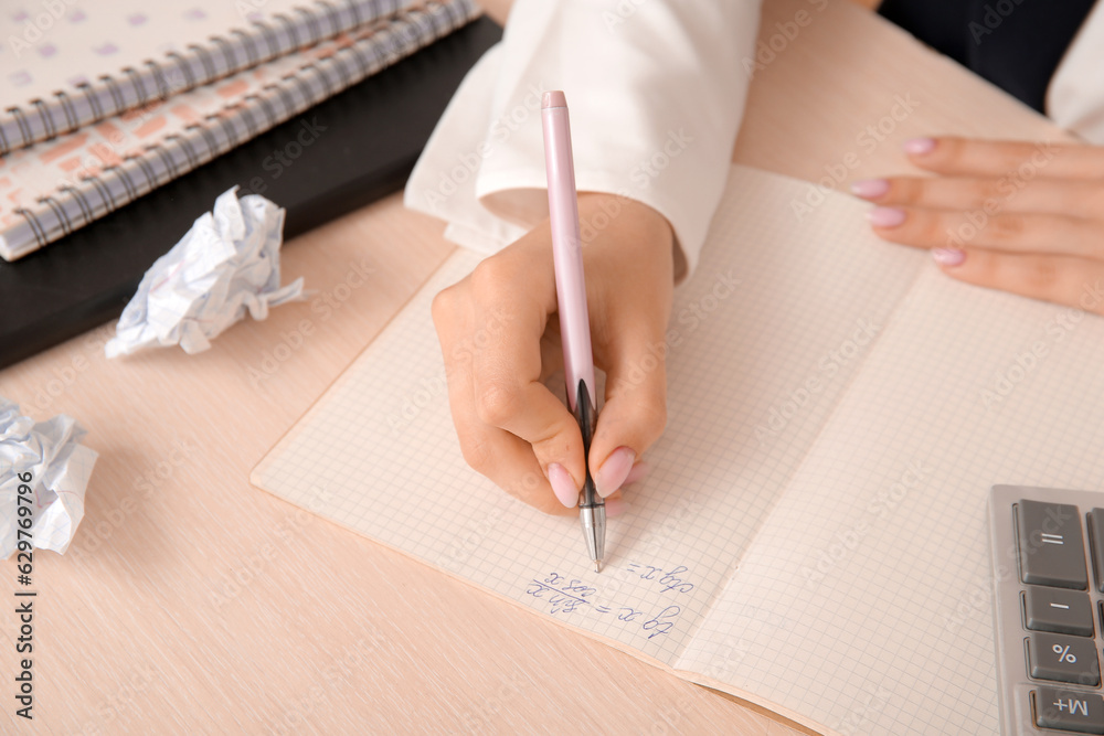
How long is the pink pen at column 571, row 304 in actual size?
0.128 meters
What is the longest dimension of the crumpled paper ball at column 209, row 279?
0.066 meters
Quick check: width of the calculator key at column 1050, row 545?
0.017 meters
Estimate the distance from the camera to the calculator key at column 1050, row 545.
0.297 meters
